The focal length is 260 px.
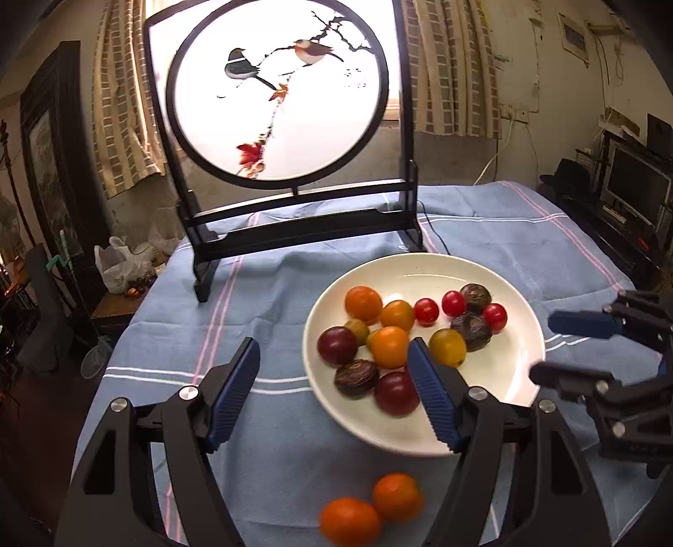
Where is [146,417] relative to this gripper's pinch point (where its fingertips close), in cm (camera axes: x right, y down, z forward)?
(-6.4, 1.4, -6.8)

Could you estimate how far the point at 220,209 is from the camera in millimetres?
356

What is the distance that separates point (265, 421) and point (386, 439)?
0.113 meters

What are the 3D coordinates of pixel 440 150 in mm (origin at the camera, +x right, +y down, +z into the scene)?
(457, -538, 938)

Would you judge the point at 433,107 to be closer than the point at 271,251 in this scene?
No

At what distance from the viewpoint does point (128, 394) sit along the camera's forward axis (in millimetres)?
220

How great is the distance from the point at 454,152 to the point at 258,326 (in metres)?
1.069

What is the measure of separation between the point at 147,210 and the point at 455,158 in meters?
1.473

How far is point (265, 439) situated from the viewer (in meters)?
0.195

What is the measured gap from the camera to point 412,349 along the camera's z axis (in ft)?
0.367

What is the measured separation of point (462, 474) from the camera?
0.143ft

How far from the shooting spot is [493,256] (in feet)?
1.192

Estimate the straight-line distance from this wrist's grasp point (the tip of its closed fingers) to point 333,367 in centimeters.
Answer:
11.6

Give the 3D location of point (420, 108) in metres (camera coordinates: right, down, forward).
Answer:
(0.309, -0.591, 0.732)

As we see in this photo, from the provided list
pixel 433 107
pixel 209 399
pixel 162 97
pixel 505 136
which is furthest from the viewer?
pixel 505 136

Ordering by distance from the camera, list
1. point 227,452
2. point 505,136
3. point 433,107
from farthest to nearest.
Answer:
point 505,136
point 433,107
point 227,452

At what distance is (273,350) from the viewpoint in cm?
27.7

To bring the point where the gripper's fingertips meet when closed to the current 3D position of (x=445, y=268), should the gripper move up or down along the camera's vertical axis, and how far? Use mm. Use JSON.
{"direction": "up", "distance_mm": 45}

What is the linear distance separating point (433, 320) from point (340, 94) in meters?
0.304

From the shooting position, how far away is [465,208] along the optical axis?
49.3cm

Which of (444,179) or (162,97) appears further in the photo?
(444,179)

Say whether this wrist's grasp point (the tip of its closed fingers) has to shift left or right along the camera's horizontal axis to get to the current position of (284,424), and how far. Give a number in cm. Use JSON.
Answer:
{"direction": "left", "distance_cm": 4.4}

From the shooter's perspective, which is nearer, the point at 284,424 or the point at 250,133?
the point at 284,424

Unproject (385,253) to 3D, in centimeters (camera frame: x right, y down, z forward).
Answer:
(8.4, -3.6, 40.3)

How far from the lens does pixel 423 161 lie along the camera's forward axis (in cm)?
97.7

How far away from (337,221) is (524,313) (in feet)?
0.957

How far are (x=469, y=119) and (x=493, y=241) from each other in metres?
0.637
